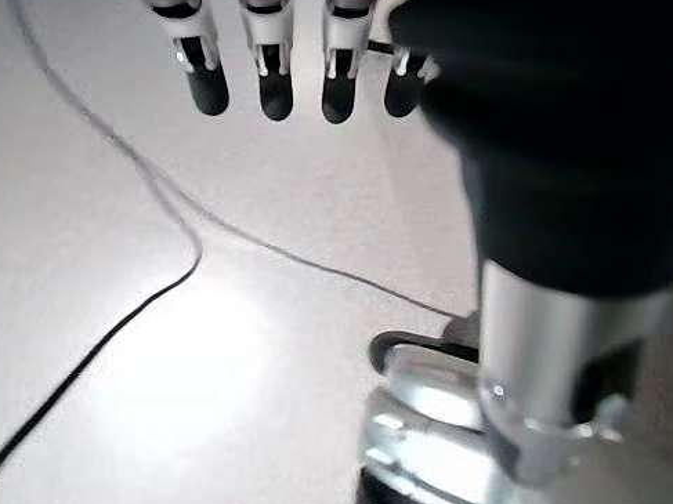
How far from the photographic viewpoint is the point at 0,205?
66.5 cm

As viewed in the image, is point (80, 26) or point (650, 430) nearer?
point (650, 430)

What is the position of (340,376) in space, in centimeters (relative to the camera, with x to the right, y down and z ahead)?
(0.5, 16.6, 56.8)

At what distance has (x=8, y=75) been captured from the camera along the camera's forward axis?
730 mm

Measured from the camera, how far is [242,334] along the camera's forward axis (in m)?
0.590

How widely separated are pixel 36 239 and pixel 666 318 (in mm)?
891

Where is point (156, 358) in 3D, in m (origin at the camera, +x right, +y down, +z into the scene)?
(-0.255, 0.151, 0.586)

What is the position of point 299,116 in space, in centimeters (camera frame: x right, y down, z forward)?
(-6.0, -21.5, 67.5)

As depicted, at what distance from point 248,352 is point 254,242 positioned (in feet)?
0.529

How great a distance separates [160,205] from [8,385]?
1.105 ft

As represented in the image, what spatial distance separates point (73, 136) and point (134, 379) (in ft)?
1.375

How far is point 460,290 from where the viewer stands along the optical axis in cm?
59.4

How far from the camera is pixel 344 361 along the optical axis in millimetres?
573

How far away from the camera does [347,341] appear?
0.579 m

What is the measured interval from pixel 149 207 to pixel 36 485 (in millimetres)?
412

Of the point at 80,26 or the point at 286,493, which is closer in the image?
the point at 286,493

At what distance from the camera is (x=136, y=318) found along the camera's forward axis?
604 mm

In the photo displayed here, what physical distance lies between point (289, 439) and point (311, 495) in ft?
0.227

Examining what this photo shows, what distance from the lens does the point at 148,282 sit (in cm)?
61.6

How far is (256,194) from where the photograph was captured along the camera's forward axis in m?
0.646
